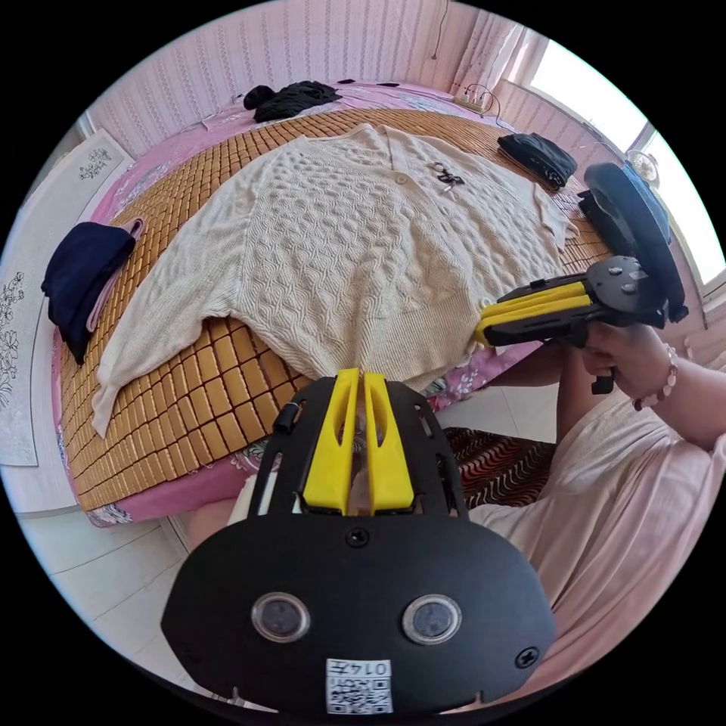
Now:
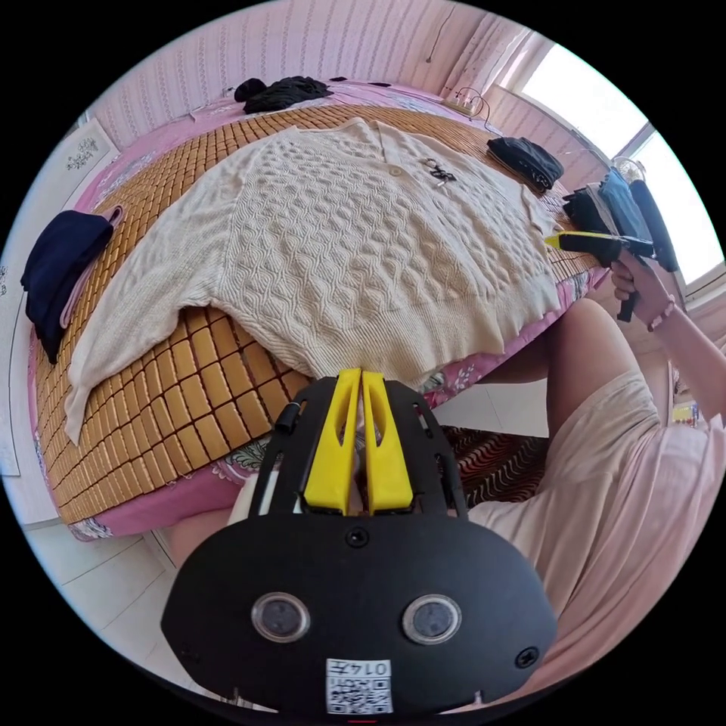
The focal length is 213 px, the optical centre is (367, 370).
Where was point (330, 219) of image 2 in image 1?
[337, 232]
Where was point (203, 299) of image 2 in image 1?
[224, 311]
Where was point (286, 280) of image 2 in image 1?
[296, 293]
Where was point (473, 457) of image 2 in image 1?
[481, 459]
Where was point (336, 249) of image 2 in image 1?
[342, 262]
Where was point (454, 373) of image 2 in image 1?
[457, 379]
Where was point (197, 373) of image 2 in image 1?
[220, 376]
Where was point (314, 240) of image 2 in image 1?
[322, 254]
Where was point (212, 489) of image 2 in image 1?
[230, 479]
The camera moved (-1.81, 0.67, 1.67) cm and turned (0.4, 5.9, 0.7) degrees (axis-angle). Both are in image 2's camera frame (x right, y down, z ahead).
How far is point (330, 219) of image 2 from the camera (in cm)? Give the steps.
In image 1: (337, 232)
Lens distortion: too large to triangulate
Depth by eye ≈ 19.9 cm
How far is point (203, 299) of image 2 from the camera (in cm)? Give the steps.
In image 1: (224, 311)
Lens distortion: too large to triangulate
Depth by eye ≈ 15.9 cm
